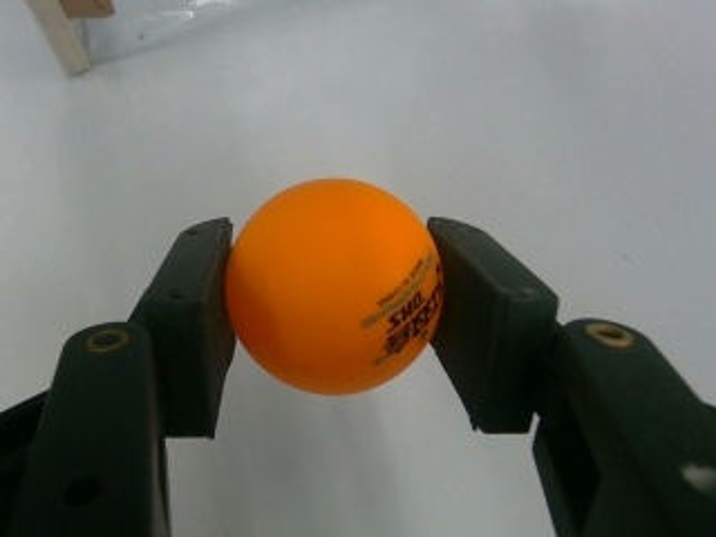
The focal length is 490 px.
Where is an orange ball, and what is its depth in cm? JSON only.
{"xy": [332, 271], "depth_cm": 8.6}
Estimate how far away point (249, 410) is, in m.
0.185
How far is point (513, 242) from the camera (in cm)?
18.5
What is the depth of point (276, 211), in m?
0.095
